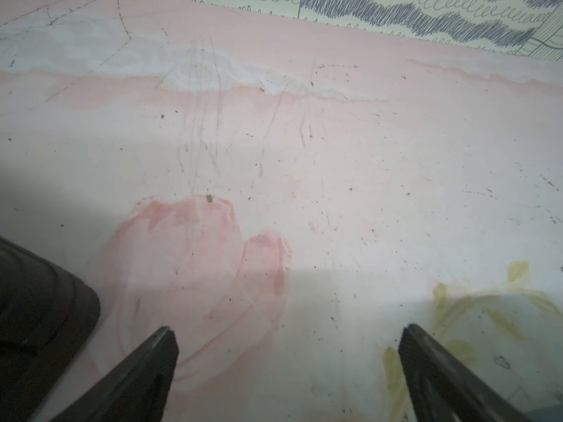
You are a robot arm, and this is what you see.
**Camera-to-spot at [303, 73] range? Round it. Reply in plain English.**
Depth: 0.26 m.

**Camera-to-spot at [557, 80] range? Round it. Reply in plain English.**
Depth: 0.35 m.

**Camera-to-spot at [7, 372] range? Round it. Reply in plain English.**
Depth: 0.08 m.

**Camera-to-spot at [110, 277] range? Round it. Reply in plain English.**
Depth: 0.13 m.

**Camera-to-spot at [225, 100] range? Round it. Reply in plain English.**
Depth: 0.22 m.

